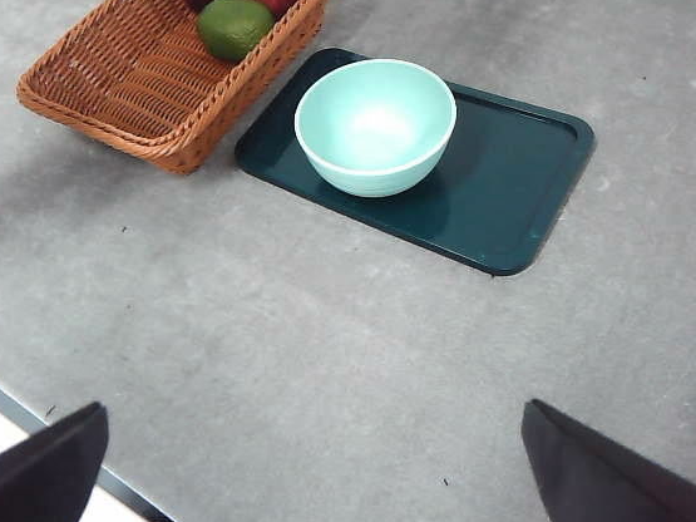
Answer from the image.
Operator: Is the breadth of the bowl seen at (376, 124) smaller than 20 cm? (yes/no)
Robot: yes
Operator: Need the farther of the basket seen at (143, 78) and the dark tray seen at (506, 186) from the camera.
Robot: basket
